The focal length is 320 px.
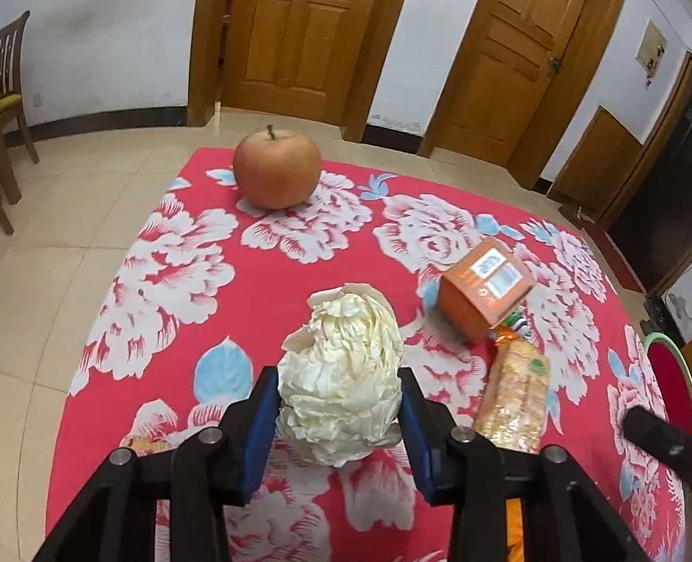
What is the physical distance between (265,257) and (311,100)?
181.1 centimetres

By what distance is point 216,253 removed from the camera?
20.7 centimetres

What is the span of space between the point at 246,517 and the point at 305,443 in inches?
2.33

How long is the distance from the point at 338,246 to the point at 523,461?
0.645ft

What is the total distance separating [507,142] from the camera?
1.99 metres

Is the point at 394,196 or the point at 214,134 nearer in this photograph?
the point at 394,196

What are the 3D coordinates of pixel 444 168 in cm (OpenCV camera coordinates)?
(58.9, -67.8, 175.9)

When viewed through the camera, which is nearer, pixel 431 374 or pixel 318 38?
pixel 431 374

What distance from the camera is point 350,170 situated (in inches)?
12.87

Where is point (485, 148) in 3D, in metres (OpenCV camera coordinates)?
(1.011, -0.972, 2.011)

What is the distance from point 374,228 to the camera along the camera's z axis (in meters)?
0.27

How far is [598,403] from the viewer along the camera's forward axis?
0.640ft

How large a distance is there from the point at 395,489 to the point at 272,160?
219mm

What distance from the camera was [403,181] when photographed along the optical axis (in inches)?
13.31

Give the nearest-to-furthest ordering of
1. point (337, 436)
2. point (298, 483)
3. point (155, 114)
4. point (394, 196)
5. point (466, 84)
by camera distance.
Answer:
point (337, 436) → point (298, 483) → point (394, 196) → point (155, 114) → point (466, 84)

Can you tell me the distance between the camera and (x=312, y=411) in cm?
9.3

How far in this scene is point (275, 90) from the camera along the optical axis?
1.63m

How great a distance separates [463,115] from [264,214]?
6.745ft

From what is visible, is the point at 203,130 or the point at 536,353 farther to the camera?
the point at 203,130

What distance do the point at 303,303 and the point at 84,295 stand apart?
0.91m

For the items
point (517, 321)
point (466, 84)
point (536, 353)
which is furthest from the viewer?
point (466, 84)

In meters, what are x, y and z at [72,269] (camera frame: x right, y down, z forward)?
(-0.887, -0.050, 0.746)

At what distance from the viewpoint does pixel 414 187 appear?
0.33m
